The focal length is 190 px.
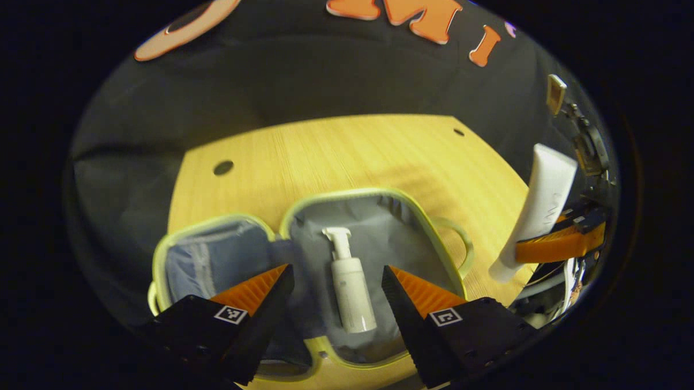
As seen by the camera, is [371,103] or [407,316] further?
[371,103]

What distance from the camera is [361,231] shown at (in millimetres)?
315

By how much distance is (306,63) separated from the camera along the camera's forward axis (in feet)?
1.026

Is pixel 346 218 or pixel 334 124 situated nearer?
pixel 346 218

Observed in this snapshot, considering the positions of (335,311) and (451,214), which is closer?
(335,311)

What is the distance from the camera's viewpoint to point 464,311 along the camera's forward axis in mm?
63

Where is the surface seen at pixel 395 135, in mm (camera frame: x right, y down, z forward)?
(159, -220, 554)

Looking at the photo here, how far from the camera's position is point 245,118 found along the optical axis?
416 millimetres

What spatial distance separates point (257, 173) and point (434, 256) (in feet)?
1.363

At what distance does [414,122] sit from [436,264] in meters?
0.597

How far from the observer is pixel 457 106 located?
0.605 meters

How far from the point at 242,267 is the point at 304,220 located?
133 mm

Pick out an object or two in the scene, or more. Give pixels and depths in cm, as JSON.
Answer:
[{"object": "light wooden table", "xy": [346, 152], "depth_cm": 47.2}]

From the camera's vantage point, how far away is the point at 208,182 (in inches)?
14.29

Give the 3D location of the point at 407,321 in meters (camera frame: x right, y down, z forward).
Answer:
(0.037, 0.085, 0.081)

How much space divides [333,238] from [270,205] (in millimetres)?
156

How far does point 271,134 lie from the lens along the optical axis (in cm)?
49.2

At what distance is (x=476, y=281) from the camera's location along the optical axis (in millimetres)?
263
